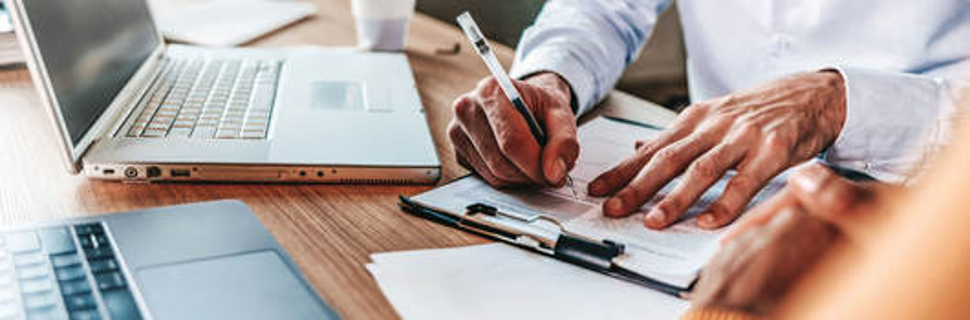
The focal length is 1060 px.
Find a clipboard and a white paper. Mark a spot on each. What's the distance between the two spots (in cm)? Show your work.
Clipboard: pixel (542, 240), depth ≈ 67.2 cm
White paper: pixel (586, 209), depth ≈ 72.3 cm
Offset across the image ≈ 3.7 cm
Depth offset = 72.3 − 67.2 = 5.1 cm
Distance = √(offset across the image² + depth offset²) = √(3.7² + 5.1²) = 6.3 cm
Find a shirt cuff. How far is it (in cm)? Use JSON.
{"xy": [884, 123], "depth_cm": 80.4}
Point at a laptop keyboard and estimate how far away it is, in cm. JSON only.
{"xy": [209, 99], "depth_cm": 85.2}
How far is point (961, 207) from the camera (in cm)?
35.4
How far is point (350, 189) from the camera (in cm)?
75.9
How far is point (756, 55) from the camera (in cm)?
110.0
